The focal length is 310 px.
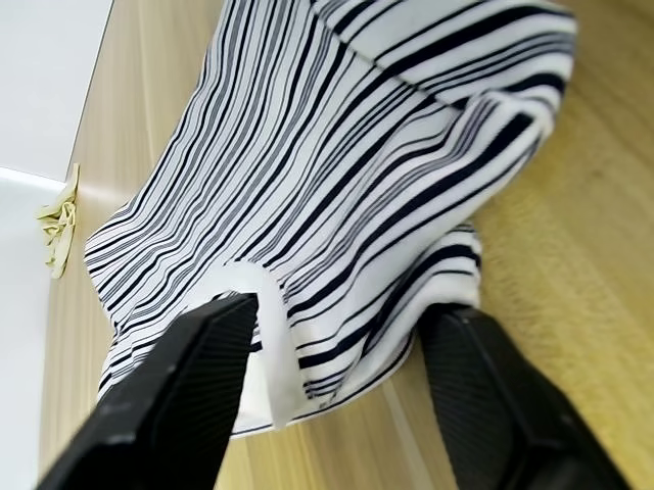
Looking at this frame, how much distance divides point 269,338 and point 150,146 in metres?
0.277

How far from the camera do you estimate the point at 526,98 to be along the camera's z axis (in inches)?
3.42

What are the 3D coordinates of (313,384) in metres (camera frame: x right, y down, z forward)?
(-0.007, 0.044, 0.114)

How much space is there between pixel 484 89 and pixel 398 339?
8.1 centimetres

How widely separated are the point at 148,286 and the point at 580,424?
0.881 ft

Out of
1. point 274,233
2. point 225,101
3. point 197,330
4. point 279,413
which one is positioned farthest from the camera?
point 225,101

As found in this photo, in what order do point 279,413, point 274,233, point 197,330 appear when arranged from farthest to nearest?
point 274,233 > point 279,413 > point 197,330

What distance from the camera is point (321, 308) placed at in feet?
0.386

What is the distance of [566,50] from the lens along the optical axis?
0.082 m

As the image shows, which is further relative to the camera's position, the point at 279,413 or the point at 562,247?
the point at 279,413

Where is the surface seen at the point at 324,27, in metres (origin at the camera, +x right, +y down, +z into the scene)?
(-0.004, -0.106, 0.139)

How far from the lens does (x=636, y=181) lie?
0.076 metres

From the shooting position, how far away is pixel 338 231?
12.3cm

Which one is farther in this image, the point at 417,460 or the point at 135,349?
the point at 135,349

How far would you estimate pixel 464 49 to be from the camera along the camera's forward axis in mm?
97

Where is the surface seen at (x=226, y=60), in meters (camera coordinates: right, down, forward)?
(-0.068, -0.131, 0.200)

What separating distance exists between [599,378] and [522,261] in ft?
0.112

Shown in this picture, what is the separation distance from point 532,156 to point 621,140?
20mm

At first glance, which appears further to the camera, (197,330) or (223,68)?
(223,68)

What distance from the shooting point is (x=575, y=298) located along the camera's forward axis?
0.082 meters

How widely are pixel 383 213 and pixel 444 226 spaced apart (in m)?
0.021

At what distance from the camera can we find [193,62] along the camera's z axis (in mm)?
257

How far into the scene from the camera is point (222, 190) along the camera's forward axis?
194 mm
